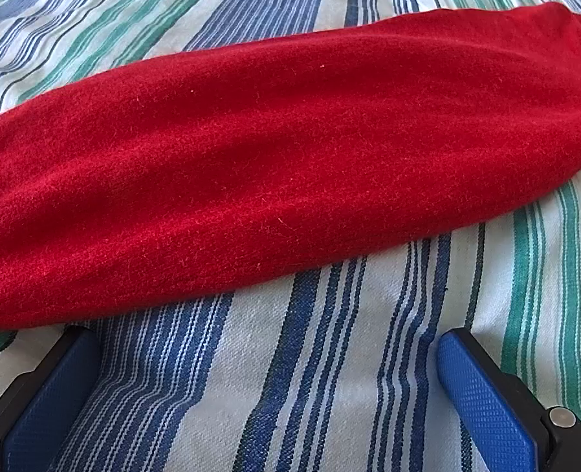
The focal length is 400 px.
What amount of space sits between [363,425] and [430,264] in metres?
0.05

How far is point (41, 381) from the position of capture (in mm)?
71

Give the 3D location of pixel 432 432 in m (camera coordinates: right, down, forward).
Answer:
(0.034, 0.047, 0.084)

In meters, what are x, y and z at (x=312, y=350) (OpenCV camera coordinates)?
(0.005, 0.027, 0.093)

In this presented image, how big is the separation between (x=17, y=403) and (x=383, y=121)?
5.11 inches

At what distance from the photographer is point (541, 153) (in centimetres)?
12.3

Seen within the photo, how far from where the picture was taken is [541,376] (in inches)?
3.54

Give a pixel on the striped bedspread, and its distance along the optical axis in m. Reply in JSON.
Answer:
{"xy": [273, 435], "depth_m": 0.081}

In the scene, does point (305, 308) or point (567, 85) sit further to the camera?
point (567, 85)

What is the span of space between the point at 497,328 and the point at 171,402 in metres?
0.09

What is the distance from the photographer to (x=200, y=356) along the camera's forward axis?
91 mm

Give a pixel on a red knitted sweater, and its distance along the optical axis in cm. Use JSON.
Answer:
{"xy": [273, 150], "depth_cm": 11.7}

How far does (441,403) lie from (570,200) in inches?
3.63

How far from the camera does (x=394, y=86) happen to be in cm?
14.1

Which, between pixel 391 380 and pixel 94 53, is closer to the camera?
pixel 391 380

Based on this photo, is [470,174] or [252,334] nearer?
[252,334]

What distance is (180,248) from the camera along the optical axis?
9.8 cm

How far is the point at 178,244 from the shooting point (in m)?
0.10

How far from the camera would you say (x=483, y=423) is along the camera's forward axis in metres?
0.07
